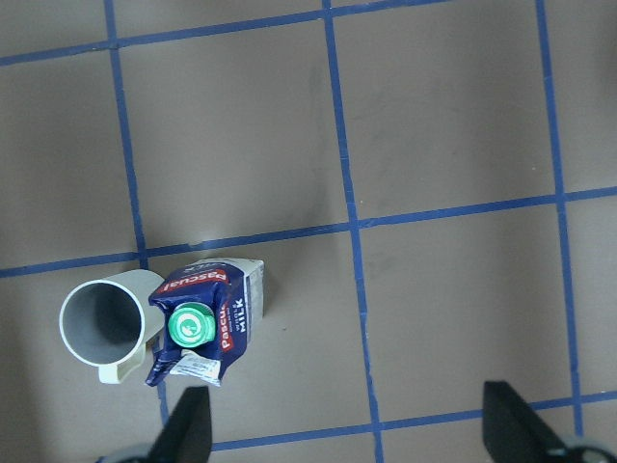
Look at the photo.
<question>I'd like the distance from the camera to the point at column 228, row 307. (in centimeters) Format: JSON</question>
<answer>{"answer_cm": 34.5}</answer>
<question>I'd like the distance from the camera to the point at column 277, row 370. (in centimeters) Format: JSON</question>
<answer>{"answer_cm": 51.8}</answer>
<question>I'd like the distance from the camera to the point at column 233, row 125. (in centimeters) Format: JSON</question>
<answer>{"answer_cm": 50.1}</answer>
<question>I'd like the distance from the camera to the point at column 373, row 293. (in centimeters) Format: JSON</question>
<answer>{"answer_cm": 51.2}</answer>
